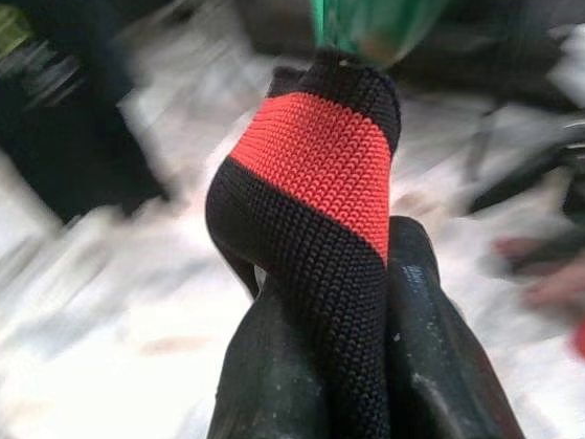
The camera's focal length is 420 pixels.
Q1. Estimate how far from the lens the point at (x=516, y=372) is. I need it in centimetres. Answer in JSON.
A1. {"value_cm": 83.9}

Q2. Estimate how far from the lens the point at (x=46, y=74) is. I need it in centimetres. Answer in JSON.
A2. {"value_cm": 74.3}

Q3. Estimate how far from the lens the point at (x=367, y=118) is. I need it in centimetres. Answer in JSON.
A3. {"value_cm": 6.3}

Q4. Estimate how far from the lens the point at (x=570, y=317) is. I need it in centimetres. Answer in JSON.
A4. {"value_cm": 90.8}

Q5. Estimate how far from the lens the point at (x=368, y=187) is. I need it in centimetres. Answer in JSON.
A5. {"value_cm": 6.1}

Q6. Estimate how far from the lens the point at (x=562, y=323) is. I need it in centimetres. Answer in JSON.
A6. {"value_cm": 90.4}

